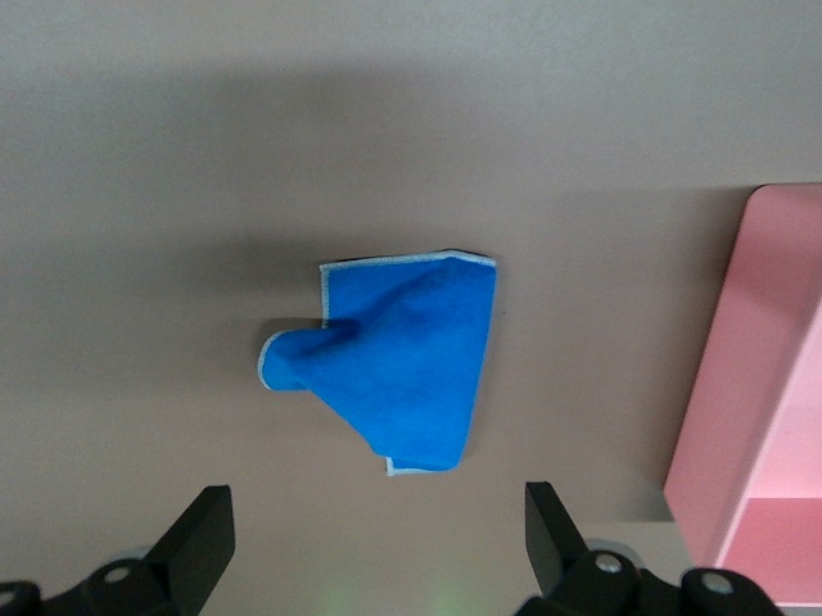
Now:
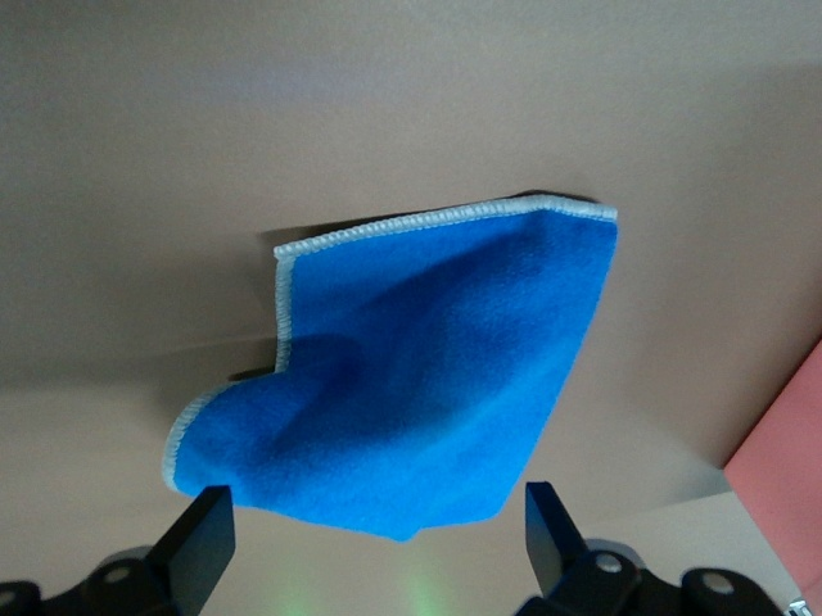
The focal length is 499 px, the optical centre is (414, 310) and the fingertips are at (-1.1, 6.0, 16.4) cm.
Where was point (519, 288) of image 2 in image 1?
[431, 292]
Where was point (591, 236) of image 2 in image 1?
[474, 271]
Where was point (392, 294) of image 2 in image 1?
[378, 298]
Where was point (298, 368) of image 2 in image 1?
[327, 329]
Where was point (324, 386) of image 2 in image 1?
[336, 334]
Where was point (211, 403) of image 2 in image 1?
[283, 335]
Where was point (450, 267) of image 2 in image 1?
[406, 284]
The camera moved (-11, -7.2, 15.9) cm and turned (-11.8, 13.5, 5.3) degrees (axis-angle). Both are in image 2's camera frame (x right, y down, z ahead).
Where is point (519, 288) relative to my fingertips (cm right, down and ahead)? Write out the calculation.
In image 1: (431, 292)
Lens distortion: small
Corrected for the turn = (431, 292) rotated by (11.8, -13.5, -5.3) degrees = (304, 189)
Parallax in x = 304 - 519 = -215 px
Pixels from centre = 304 - 414 = -110 px
Depth = (focal length * move right - pixels from centre * move ahead) / parallax = (499 * (-11) - (-110) * 15.9) / (-215) = (-5489 - (-1749)) / (-215) = -3740 / (-215) = 17.4 cm
Right of the camera = (x - centre x) * depth / focal length = (519 - 414) * 17.4 / 499 = 3.7 cm
Down from the camera = (y - centre y) * depth / focal length = (288 - 310) * 17.4 / 499 = -0.8 cm
Offset = (right, down, depth) - fingertips = (3.7, -0.8, 17.4) - (-1.1, 6.0, 16.4) = (4.8, -6.8, 1.0) cm
Would the fingertips close on that exact spot? no
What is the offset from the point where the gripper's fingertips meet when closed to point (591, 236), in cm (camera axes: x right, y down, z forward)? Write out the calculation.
In image 1: (474, 271)
Lens distortion: small
Corrected for the turn = (474, 271) rotated by (11.8, -13.5, -5.3) degrees = (347, 164)
Parallax in x = 347 - 591 = -244 px
Pixels from centre = 347 - 414 = -67 px
Depth = (focal length * move right - pixels from centre * move ahead) / parallax = (499 * (-11) - (-67) * 15.9) / (-244) = (-5489 - (-1065.3)) / (-244) = -4423.7 / (-244) = 18.1 cm
Right of the camera = (x - centre x) * depth / focal length = (591 - 414) * 18.1 / 499 = 6.4 cm
Down from the camera = (y - centre y) * depth / focal length = (236 - 310) * 18.1 / 499 = -2.7 cm
Offset = (right, down, depth) - fingertips = (6.4, -2.7, 18.1) - (-1.1, 6.0, 16.4) = (7.5, -8.7, 1.7) cm
Would the fingertips close on that exact spot? no
